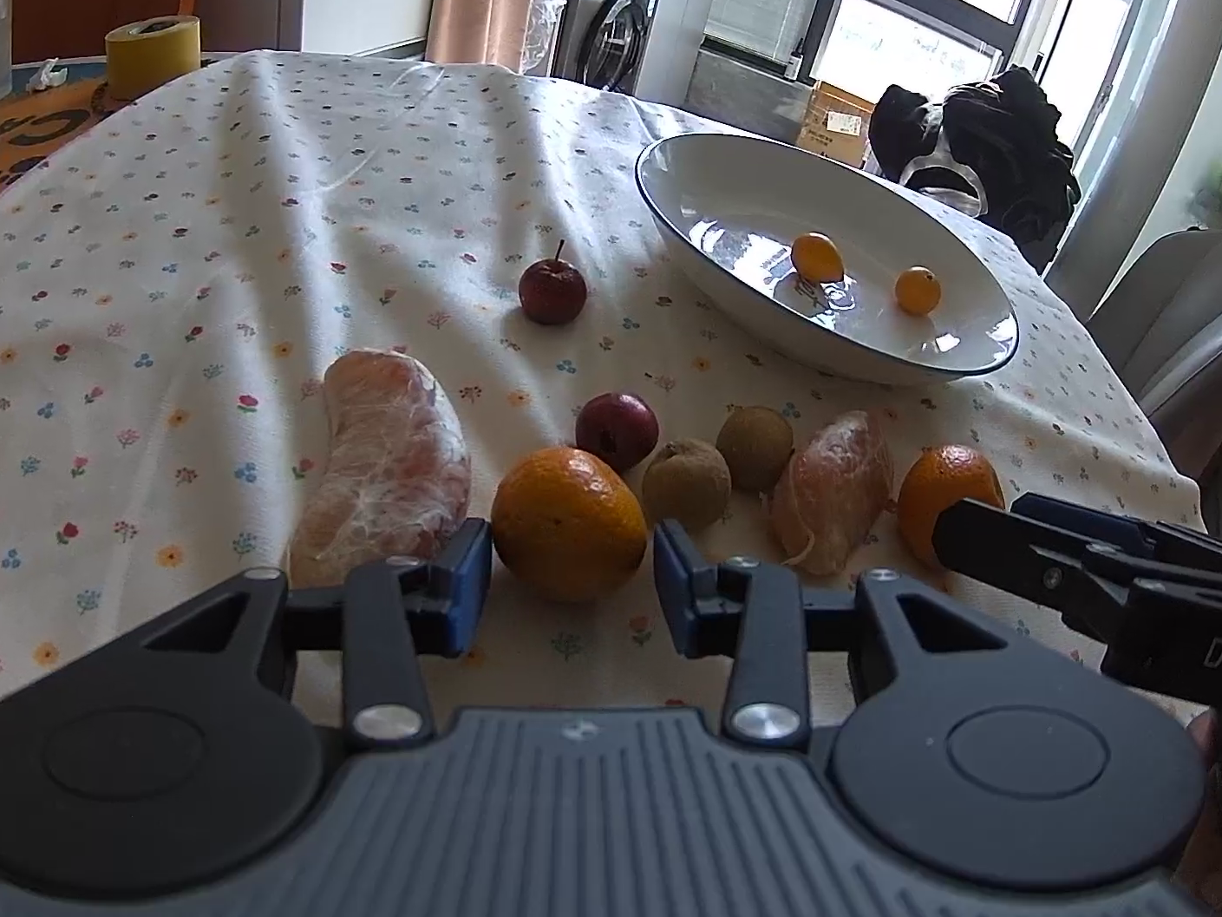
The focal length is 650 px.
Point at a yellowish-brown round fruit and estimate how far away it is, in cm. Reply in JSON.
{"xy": [567, 523], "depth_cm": 13.6}
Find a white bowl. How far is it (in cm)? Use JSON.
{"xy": [731, 202], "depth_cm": 33.7}
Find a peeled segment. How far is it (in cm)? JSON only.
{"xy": [394, 488], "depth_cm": 15.8}
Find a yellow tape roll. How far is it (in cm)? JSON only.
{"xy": [148, 54], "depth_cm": 35.0}
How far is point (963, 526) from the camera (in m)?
0.149
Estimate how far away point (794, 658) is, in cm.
7.1
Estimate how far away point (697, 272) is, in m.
0.250
